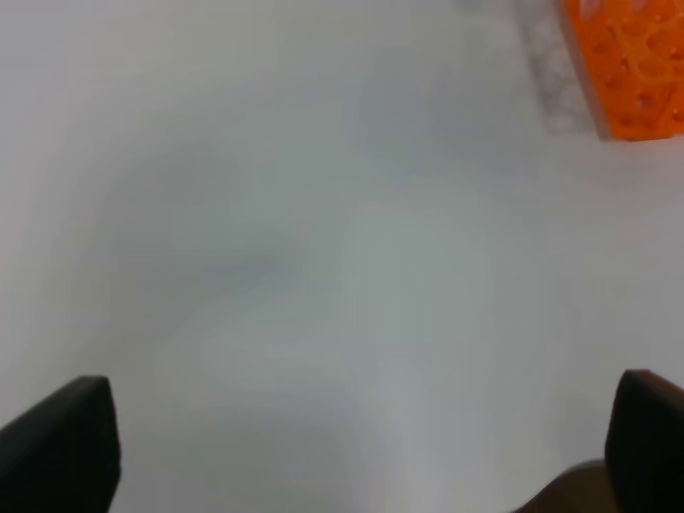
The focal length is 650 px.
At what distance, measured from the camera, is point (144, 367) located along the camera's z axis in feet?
1.087

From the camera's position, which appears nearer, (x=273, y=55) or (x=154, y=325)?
(x=154, y=325)

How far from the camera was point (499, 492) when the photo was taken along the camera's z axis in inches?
11.85

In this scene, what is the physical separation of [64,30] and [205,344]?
277 millimetres

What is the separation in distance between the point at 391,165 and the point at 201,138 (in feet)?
0.402

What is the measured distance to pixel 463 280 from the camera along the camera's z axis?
0.361 metres

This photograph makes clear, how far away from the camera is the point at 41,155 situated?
40.5 centimetres

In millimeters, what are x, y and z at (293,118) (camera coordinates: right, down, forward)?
(-36, -94, 426)

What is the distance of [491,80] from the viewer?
0.447 m

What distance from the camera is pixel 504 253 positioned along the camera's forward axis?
37.0cm

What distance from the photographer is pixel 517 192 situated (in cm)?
39.4

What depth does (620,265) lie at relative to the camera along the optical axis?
367 millimetres

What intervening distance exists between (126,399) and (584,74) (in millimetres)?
359

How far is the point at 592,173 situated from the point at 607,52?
90 millimetres

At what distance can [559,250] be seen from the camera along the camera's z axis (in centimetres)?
37.2

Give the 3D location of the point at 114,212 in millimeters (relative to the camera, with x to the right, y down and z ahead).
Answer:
(-137, -29, 383)

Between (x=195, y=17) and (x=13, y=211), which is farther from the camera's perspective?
(x=195, y=17)

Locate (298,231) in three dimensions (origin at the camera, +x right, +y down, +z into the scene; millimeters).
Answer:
(-29, -17, 377)

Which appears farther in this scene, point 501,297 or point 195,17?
point 195,17

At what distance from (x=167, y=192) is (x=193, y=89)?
0.291 feet

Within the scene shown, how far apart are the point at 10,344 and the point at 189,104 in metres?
0.187
